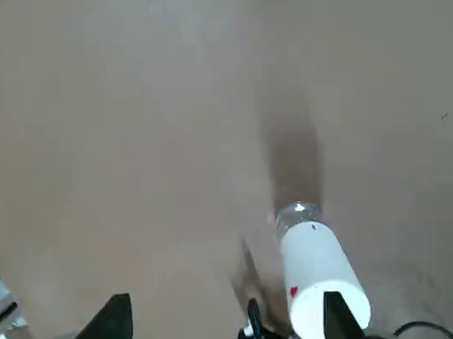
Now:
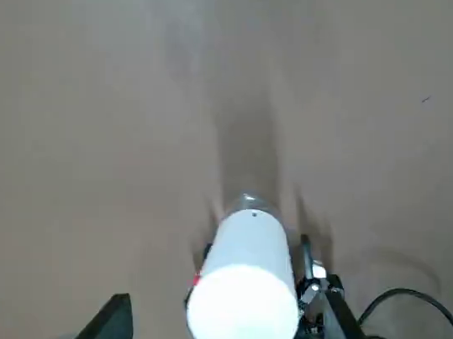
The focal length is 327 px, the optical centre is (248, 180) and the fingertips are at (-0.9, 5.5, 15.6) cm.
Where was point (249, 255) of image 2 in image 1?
[330, 271]
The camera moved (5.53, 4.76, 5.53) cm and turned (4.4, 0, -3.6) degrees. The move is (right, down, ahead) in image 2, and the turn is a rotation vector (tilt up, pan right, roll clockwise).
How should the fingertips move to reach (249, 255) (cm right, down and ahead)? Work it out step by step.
Match in image 1: (330, 271)
Lens distortion: small
Corrected for the turn = (330, 271) rotated by (-4.4, 0, 3.6) degrees = (325, 304)
Disparity in x = 325 - 249 = 76 px
Pixels from centre = 325 - 248 = 77 px
Depth = (focal length * move right - pixels from centre * move ahead) / disparity = (327 * 5.53 - 77 * 5.53) / 76 = (1808.31 - 425.81) / 76 = 1382.5 / 76 = 18.2 cm
Right of the camera = (x - centre x) * depth / focal length = (249 - 248) * 18.2 / 327 = 0.1 cm
Down from the camera = (y - centre y) * depth / focal length = (255 - 180) * 18.2 / 327 = 4.2 cm
Offset = (right, down, depth) - fingertips = (0.1, 4.2, 18.2) - (-0.9, 5.5, 15.6) = (1.0, -1.3, 2.6) cm
If I closed now, would that point be between the fingertips? no
